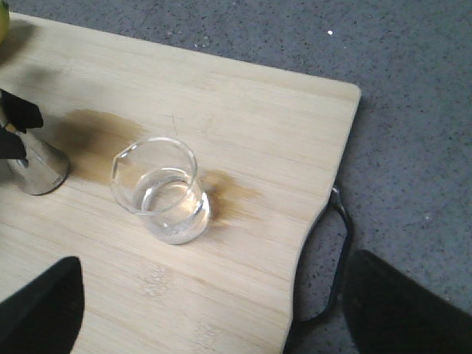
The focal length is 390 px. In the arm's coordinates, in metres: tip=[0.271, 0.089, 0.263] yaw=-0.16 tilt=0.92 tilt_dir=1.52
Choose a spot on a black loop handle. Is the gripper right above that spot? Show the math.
Black loop handle: pixel (336, 255)
Spot straight below the gripper: (255, 345)
Gap right in the picture ≈ 0.055 m
Gap up in the picture ≈ 0.053 m
Picture right, in the arm's axes = (cos(yaw), sin(yaw)) = (cos(-0.16), sin(-0.16)) = (0.987, -0.159)
Picture up, in the arm's axes = (-sin(yaw), cos(yaw)) = (0.159, 0.987)
Move = gap right × picture right + gap up × picture up = 0.055 × (0.987, -0.159) + 0.053 × (0.159, 0.987) = (0.063, 0.044) m
New position = tip + move = (0.271, 0.089) + (0.063, 0.044) = (0.334, 0.133) m
Distance to move = √(0.063² + 0.044²) = 0.077 m
Lined up (within 0.02 m)? 0.077 ≥ 0.02, so no
